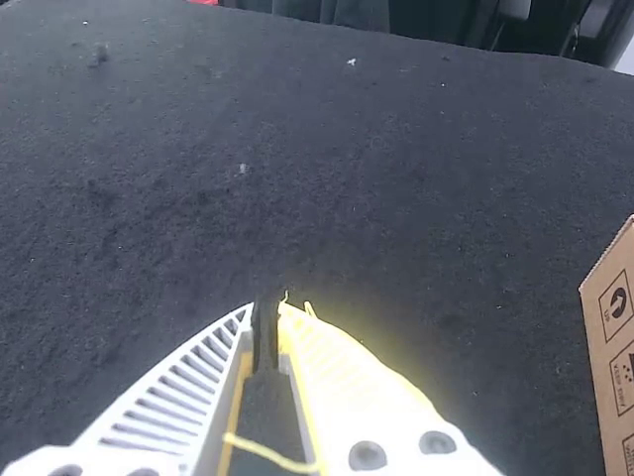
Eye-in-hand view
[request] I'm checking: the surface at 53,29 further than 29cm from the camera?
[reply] Yes.
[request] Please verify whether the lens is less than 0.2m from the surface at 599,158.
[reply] No.
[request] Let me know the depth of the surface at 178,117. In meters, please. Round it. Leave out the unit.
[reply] 0.37
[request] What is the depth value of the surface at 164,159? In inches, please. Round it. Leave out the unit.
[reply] 13
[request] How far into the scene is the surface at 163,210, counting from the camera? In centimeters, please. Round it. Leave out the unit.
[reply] 30
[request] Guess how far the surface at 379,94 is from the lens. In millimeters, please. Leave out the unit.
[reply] 390
